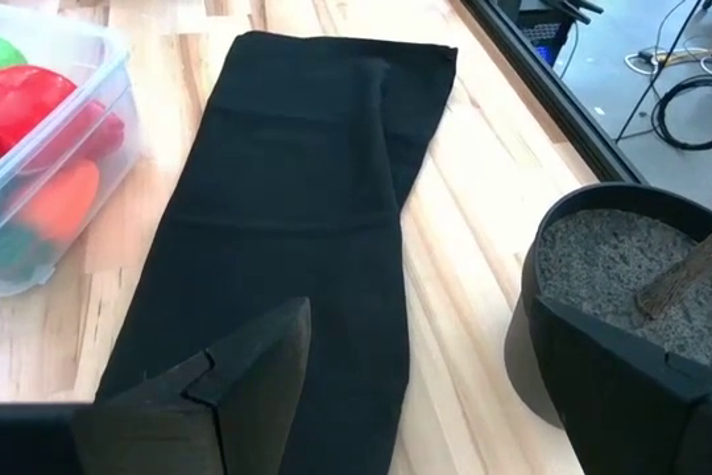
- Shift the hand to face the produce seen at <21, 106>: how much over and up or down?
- It needs 8.3 in left and 1.7 in up.
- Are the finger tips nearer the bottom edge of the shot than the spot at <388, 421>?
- No.
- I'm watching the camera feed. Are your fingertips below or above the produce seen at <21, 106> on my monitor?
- In the picture, the fingertips are below the produce seen at <21, 106>.
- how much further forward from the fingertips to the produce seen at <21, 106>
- 5.8 in in the pointing direction.
